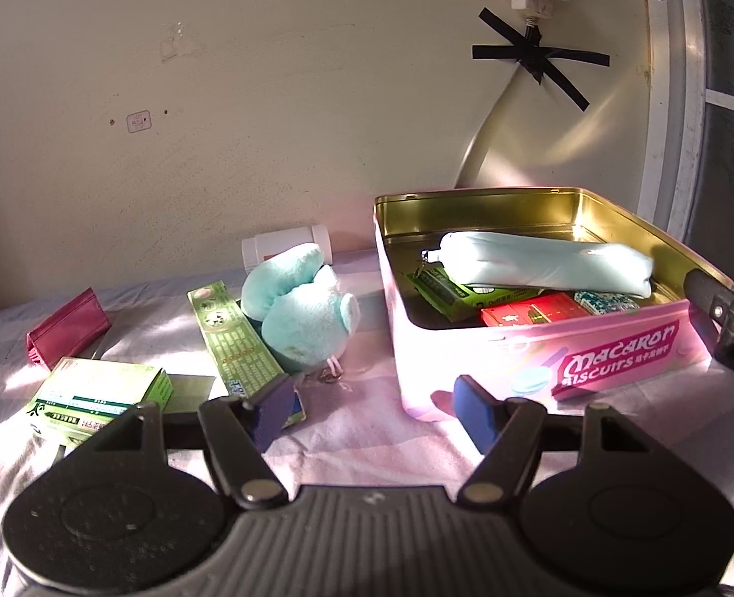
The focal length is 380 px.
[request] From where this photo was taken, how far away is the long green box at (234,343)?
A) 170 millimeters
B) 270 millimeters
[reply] B
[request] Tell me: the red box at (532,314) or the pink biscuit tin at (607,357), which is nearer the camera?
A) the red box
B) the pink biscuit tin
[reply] B
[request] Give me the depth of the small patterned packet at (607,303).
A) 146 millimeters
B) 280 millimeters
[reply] B
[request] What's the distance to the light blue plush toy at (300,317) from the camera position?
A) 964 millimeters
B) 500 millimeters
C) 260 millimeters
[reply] C
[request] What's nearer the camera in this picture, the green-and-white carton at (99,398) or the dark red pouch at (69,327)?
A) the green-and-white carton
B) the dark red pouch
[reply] A
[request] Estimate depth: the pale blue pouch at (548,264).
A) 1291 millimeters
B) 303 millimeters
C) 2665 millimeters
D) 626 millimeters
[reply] B
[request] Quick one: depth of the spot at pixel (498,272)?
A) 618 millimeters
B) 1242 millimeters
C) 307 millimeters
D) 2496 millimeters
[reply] C
